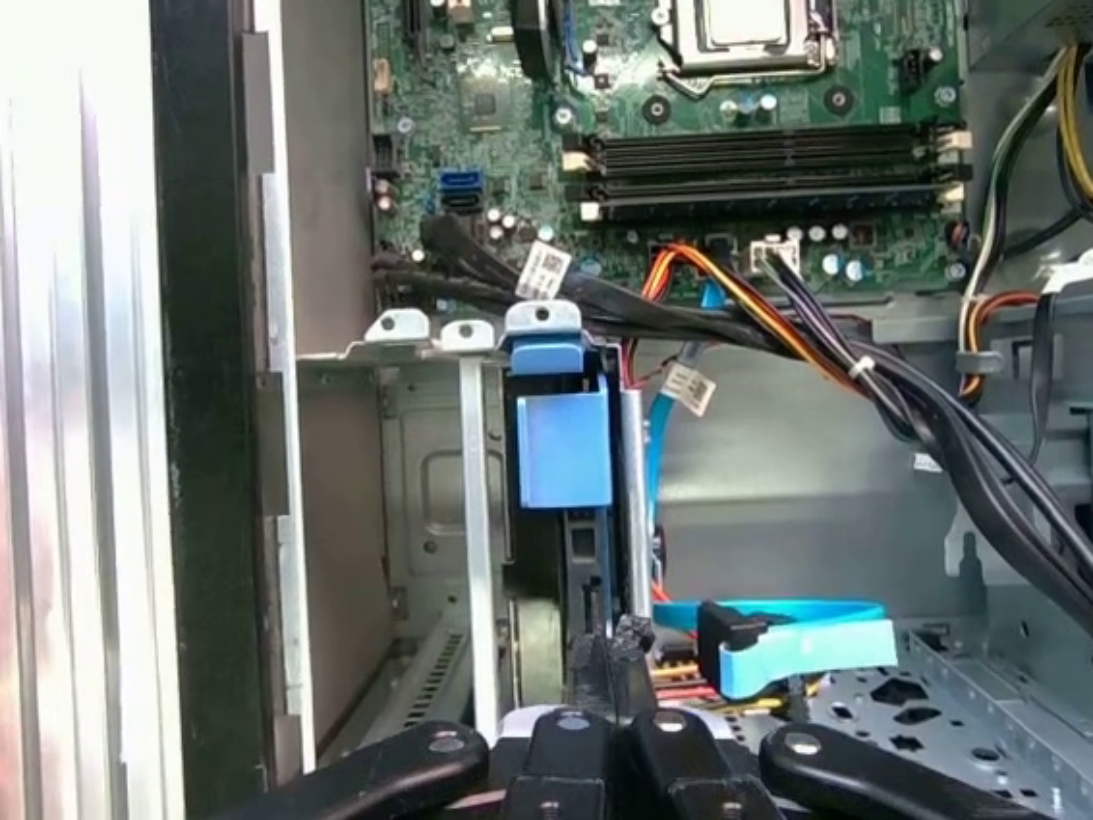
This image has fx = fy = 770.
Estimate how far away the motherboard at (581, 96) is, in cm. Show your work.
Actual size ≈ 24.3 cm
Endpoints: (371, 96), (960, 96)
Size in the image = 960 - 371 = 589 px
Distance = focal length × actual size / size in the image = 770 × 24.3 / 589 = 31.8 cm
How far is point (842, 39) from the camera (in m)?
0.313
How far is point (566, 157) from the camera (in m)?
0.299
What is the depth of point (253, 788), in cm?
16.2
